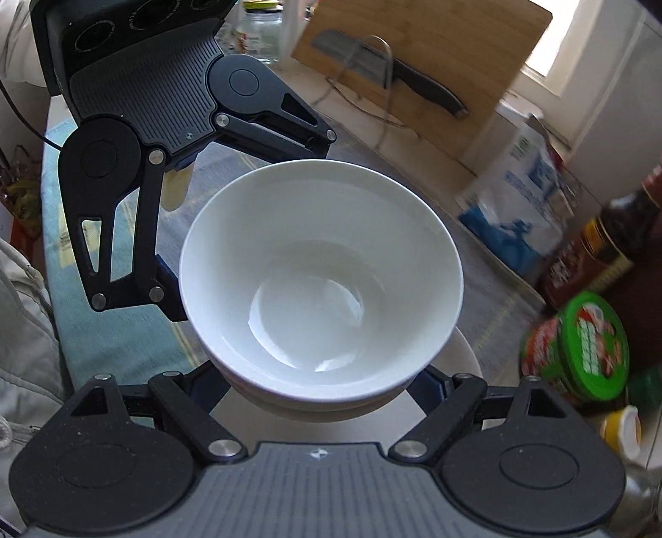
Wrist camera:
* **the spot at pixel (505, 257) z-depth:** 31.1cm
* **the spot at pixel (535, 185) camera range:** 29.8cm
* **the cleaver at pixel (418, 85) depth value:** 33.2cm
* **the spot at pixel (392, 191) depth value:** 13.0cm
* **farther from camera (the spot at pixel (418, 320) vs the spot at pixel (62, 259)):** the spot at pixel (62, 259)
